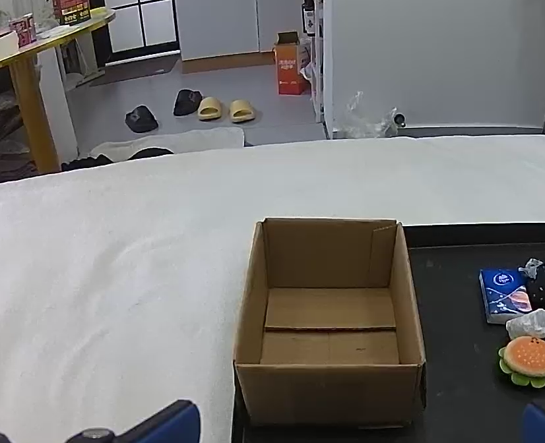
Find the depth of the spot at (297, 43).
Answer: approx. 2.33 m
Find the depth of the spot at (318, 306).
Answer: approx. 0.53 m
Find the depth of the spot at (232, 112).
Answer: approx. 2.16 m
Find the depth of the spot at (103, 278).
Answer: approx. 0.65 m
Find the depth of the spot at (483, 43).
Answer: approx. 1.65 m
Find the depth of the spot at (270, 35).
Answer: approx. 2.78 m
